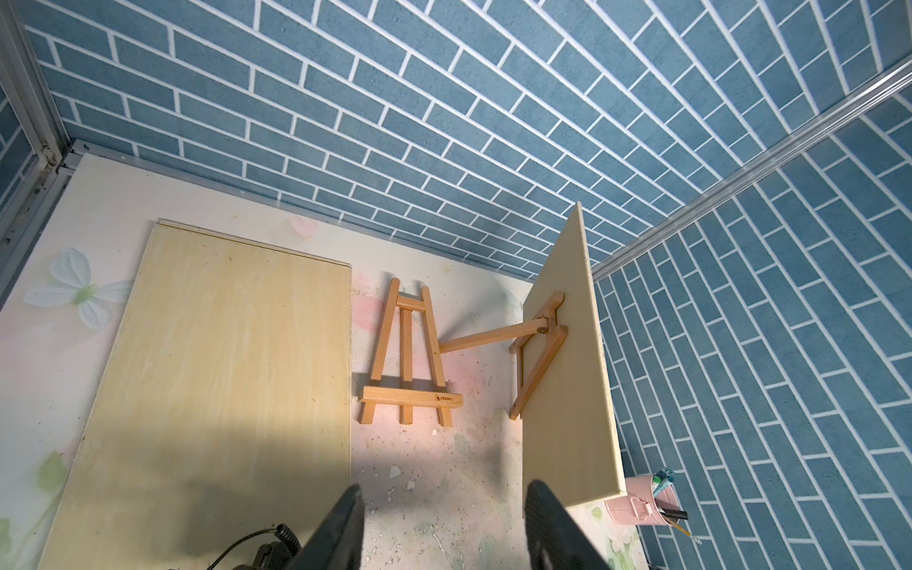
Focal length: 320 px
Which direction and how far sideways to align the fingertips with the board @ (213, 454) (cm)?

left by 29.5 cm

Estimate how much forward motion is left before the fingertips draw level with the board @ (213, 454). (Unit: cm)

22.1 cm

